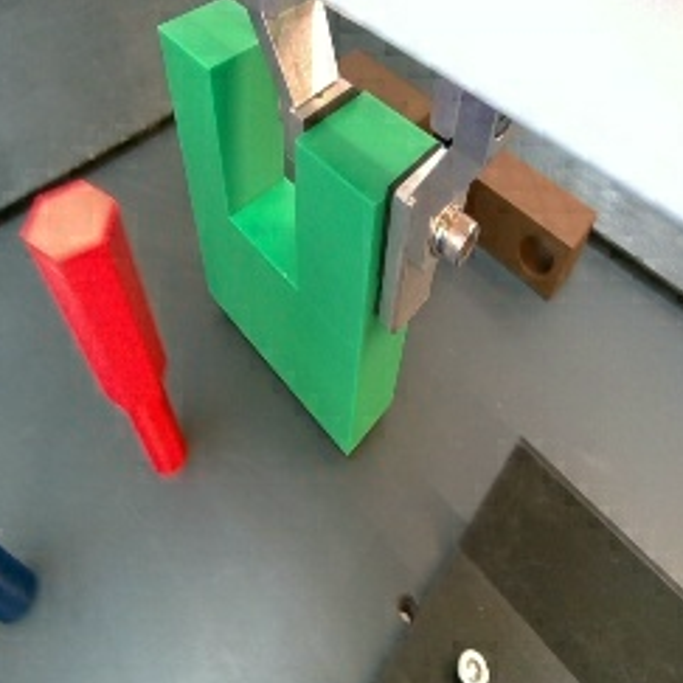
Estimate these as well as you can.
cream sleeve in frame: false
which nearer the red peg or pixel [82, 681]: the red peg
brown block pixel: [529, 229]
